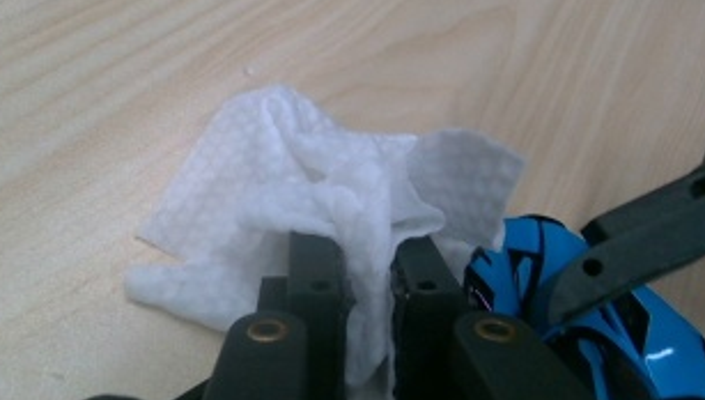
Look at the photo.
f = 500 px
> How far is point (451, 322) from me, looking through this camera?
0.074 m
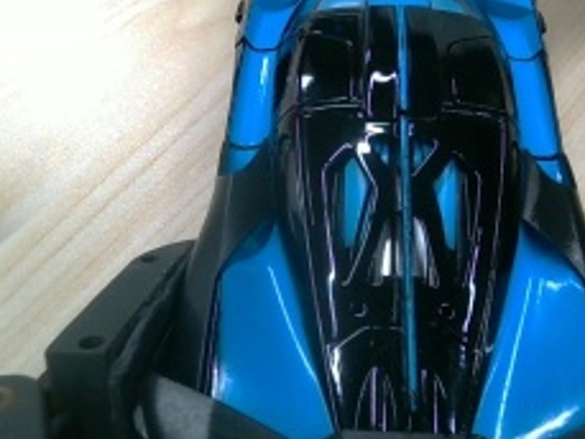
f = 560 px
> How far is point (289, 151) from me, looking through this camera?
0.085 m
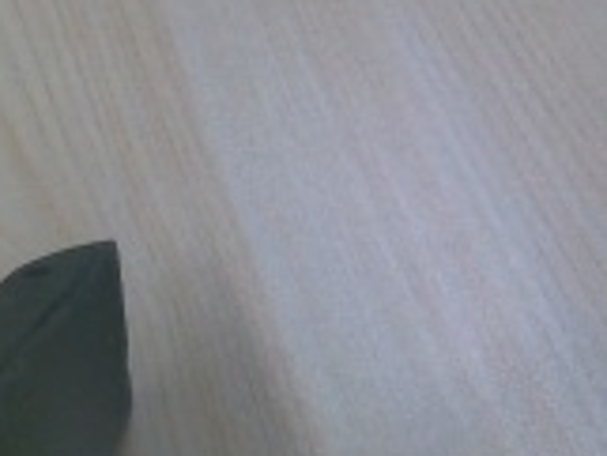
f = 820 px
> How far is point (50, 194) from me, looking through this camera?
0.123 m
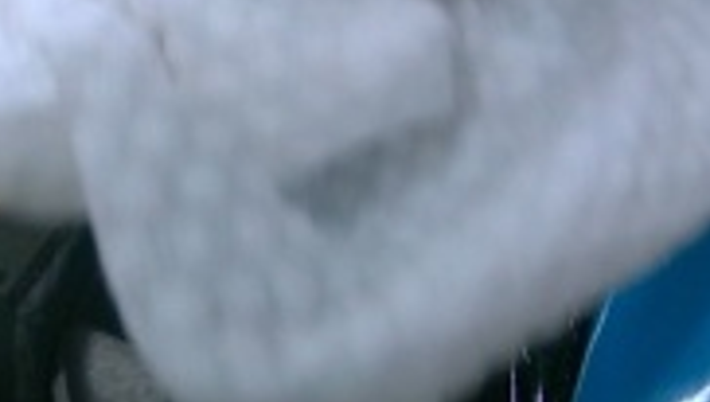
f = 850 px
> How far is point (360, 103) from me, looking through this camera?
0.060 m
